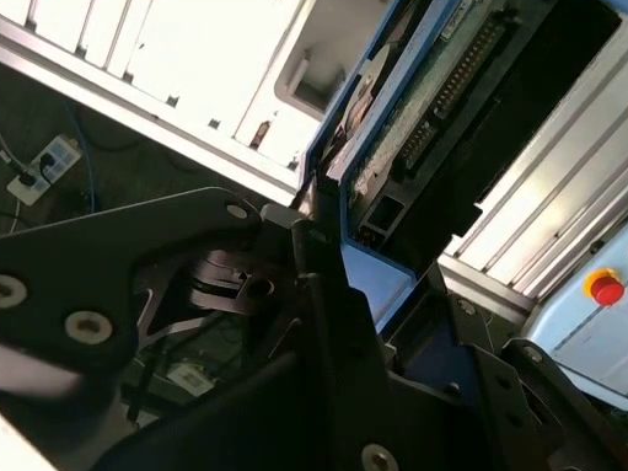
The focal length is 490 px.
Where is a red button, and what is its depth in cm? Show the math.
Pixel: (607, 289)
Opposite edges: (596, 280), (618, 301)
Size in pixels = √((618 - 596)² + (301 - 280)²) = 30 px
True size ≈ 3.0 cm
Depth = focal length × true size / size in pixels = 490 × 3.0 / 30 = 49.0 cm
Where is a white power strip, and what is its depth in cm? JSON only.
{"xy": [63, 150], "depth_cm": 126.9}
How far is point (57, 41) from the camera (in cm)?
39.4
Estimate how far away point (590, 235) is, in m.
0.52
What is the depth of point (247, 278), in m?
0.11
